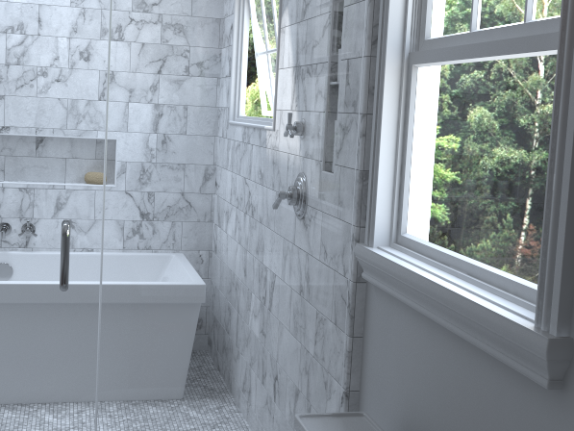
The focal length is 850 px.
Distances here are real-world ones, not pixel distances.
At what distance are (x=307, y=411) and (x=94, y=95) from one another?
3.03m

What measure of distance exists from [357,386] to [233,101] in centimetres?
445

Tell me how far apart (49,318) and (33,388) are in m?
0.42

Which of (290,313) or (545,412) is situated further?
(290,313)

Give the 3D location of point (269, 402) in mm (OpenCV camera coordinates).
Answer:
(-107, 1150, 5281)

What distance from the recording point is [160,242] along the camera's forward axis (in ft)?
21.0

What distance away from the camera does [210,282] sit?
6548mm

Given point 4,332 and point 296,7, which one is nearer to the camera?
point 4,332

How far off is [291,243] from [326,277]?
16.3 inches

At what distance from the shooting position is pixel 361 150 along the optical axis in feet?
7.99

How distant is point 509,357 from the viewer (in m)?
1.63

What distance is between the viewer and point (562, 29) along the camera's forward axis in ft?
4.87

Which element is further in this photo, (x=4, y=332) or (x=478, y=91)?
(x=478, y=91)

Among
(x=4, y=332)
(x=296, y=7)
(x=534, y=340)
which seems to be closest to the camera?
(x=534, y=340)

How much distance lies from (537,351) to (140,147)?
534 centimetres

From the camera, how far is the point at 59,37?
657cm

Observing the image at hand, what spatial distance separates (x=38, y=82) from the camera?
640 cm

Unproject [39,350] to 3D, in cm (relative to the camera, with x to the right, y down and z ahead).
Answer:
(-150, 82, 518)

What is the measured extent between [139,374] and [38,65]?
2556 mm

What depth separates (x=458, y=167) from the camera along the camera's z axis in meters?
12.9

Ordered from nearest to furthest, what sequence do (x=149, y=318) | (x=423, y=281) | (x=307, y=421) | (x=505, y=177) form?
(x=423, y=281) < (x=307, y=421) < (x=149, y=318) < (x=505, y=177)

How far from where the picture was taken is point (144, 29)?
6.87m

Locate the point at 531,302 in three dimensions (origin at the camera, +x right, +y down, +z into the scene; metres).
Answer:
(0.48, 0.17, 1.68)
